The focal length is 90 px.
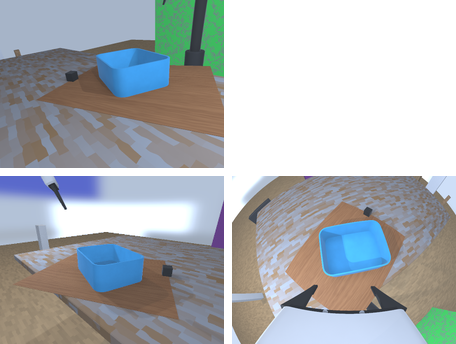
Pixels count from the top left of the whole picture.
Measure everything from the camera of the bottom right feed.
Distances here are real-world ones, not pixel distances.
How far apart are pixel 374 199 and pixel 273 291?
0.811 metres

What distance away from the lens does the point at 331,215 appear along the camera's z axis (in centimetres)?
46.1

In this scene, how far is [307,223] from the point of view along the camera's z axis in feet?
1.505

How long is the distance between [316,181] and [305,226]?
0.498 meters

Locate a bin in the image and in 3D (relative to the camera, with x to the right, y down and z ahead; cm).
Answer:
(353, 248), at (4.2, -5.3, 41.1)

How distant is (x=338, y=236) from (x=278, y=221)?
0.459 metres

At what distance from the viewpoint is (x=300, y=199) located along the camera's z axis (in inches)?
20.30

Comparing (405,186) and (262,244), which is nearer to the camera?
(262,244)

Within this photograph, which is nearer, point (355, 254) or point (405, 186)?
point (355, 254)

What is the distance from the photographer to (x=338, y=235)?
42.5 centimetres

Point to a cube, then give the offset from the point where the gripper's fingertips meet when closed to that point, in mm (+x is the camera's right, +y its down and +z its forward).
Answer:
[367, 211], offset (122, -290, 270)

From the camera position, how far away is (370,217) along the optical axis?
1.468 ft

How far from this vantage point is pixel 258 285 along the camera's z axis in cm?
104.6

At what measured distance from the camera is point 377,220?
0.442 metres

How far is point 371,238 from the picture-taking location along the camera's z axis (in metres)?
0.417

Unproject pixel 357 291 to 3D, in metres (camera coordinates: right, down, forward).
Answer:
(0.055, 0.132, 0.372)

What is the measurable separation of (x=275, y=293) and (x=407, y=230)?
2.698ft

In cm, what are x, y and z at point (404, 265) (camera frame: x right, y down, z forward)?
(29.7, 2.8, 38.5)
